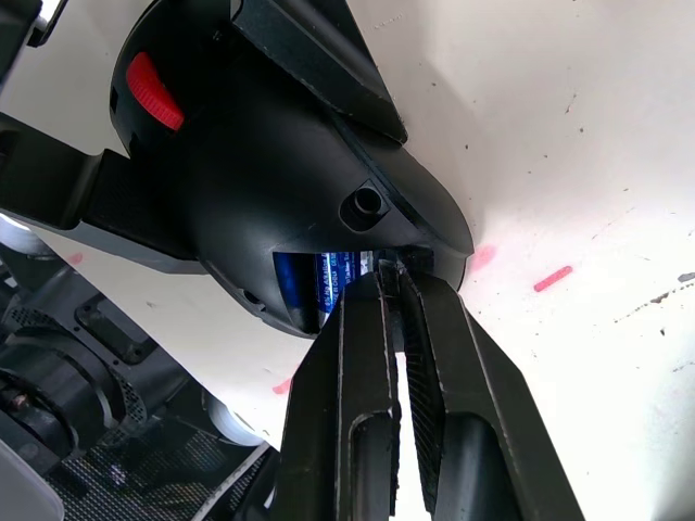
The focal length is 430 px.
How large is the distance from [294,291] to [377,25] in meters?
0.07

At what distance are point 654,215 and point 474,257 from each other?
48 mm

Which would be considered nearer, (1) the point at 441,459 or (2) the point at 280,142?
(1) the point at 441,459

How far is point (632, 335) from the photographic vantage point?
0.13m

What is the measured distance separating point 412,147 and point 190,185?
60 millimetres

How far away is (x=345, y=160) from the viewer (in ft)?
0.30

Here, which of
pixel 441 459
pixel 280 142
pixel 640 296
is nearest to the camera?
pixel 441 459

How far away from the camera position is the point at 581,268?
12.4 centimetres

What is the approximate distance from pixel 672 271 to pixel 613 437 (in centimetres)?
6.5

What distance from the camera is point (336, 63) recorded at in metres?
0.09

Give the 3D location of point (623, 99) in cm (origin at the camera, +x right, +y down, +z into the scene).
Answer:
(6.7, -3.8, 10.3)

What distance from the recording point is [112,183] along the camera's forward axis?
0.358 feet

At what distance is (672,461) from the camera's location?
14.4 cm

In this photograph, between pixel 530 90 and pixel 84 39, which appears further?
pixel 84 39

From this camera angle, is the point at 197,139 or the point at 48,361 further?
the point at 48,361

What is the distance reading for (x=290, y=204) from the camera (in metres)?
0.10

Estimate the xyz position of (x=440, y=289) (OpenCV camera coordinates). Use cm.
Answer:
(1.9, 0.7, 8.8)

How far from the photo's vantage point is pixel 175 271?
0.404 ft

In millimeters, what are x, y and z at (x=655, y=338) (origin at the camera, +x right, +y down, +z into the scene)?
(92, 25, 127)

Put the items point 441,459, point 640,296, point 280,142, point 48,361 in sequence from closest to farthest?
point 441,459 < point 280,142 < point 640,296 < point 48,361

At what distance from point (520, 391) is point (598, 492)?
13.7 cm

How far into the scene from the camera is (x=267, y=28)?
7.9cm
